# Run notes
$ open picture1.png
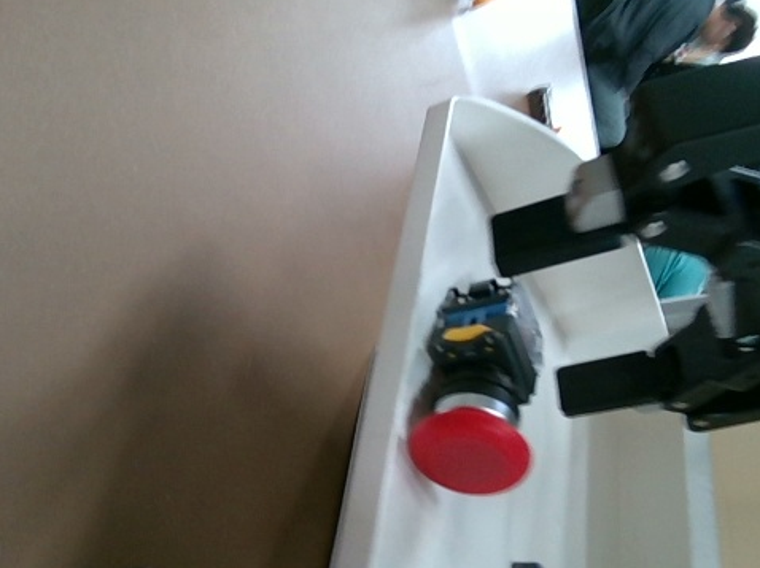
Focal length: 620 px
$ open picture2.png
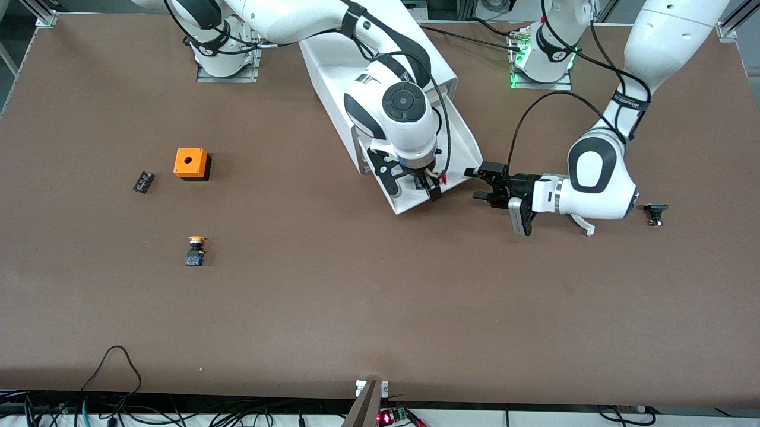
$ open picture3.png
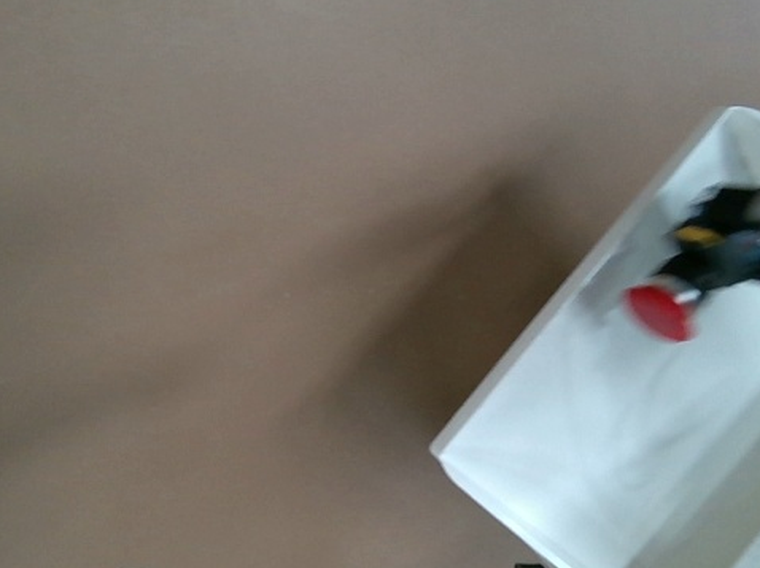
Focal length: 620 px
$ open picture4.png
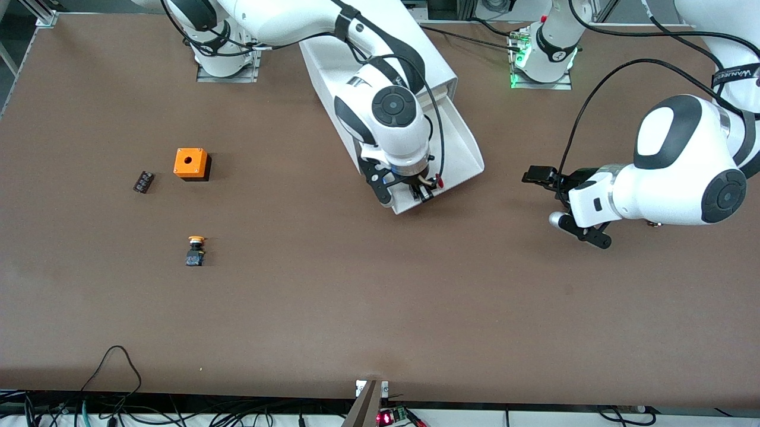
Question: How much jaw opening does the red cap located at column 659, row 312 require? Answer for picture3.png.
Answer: Approximately 0.041 m

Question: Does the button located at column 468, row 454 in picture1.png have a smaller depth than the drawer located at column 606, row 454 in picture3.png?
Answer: Yes

